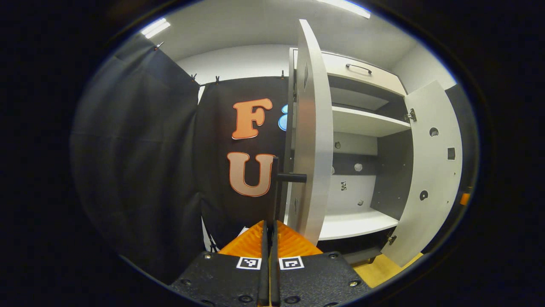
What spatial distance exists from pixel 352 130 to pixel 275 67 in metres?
0.879

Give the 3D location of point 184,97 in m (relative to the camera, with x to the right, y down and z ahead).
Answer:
(-0.608, -0.443, 0.731)

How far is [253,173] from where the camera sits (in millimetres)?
839

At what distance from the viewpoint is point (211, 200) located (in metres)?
0.846

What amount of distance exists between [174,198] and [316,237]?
2.805 feet

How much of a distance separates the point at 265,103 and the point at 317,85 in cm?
83.6

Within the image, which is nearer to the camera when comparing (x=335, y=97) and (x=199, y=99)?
(x=335, y=97)

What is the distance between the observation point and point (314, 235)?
0.097 metres

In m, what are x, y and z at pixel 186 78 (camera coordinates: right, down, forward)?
(-0.626, -0.629, 0.703)

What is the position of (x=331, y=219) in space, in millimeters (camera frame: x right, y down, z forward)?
(256, 323, 489)

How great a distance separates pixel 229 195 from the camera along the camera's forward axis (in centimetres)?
85.8

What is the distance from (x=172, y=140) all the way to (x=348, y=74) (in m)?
0.943

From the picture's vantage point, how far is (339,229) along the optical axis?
0.383 meters

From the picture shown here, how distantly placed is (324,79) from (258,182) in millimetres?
797

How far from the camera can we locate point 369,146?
1.991ft

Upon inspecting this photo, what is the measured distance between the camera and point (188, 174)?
0.776 m

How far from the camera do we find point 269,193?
82.5 centimetres

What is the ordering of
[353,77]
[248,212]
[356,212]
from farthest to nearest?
[248,212]
[356,212]
[353,77]

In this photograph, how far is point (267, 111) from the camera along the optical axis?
0.862 metres

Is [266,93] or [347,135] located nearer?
[347,135]

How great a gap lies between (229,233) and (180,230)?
0.395 metres

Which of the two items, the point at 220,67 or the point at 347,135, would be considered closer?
the point at 347,135

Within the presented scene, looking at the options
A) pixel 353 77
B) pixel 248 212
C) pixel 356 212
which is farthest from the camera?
pixel 248 212
